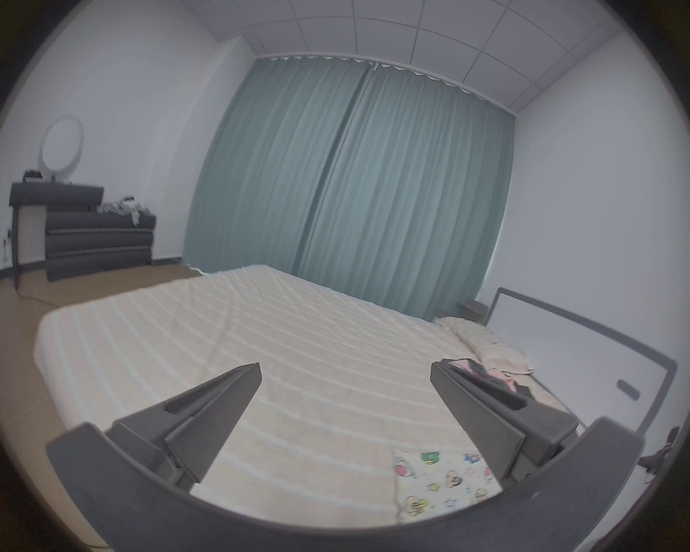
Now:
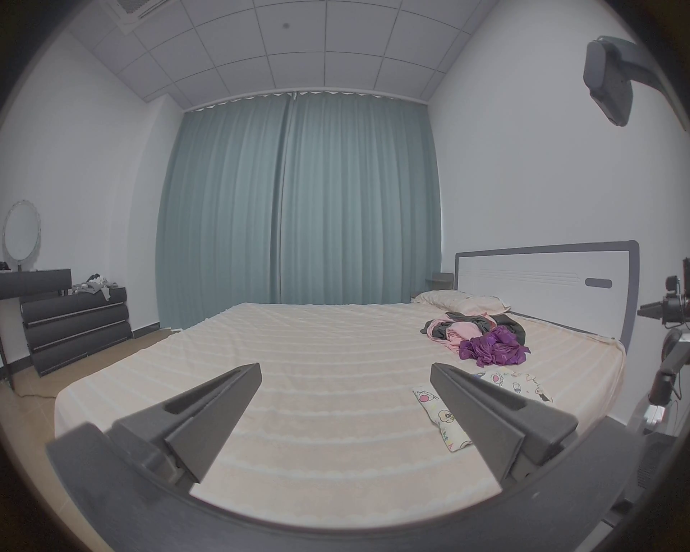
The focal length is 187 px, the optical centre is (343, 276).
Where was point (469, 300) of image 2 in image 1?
[495, 348]
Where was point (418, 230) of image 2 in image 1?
[468, 247]
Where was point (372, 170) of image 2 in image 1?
[439, 167]
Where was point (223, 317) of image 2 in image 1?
[235, 276]
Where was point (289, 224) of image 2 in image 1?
[334, 198]
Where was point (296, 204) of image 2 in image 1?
[347, 179]
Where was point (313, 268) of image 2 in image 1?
[345, 251]
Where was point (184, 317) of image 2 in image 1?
[205, 260]
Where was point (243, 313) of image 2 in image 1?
[257, 276]
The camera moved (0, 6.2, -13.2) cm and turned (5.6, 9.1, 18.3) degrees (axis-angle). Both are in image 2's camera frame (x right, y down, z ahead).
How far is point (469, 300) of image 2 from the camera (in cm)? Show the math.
Match in image 1: (495, 348)
Lens distortion: too large to triangulate
Estimated depth ≈ 107.5 cm
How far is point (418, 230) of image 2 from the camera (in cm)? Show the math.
Match in image 1: (468, 247)
Lens distortion: too large to triangulate
Estimated depth ≈ 189.3 cm
